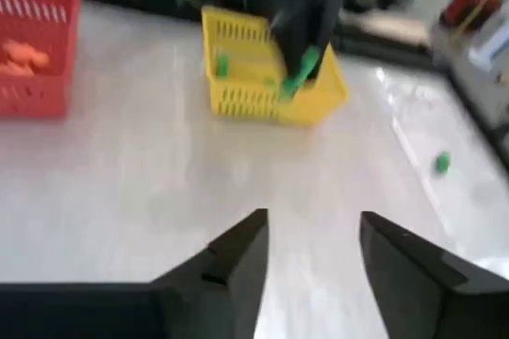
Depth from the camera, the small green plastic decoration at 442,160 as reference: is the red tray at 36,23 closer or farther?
closer
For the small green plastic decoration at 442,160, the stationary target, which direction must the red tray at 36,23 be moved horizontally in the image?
right
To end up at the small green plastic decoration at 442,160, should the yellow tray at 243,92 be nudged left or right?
right
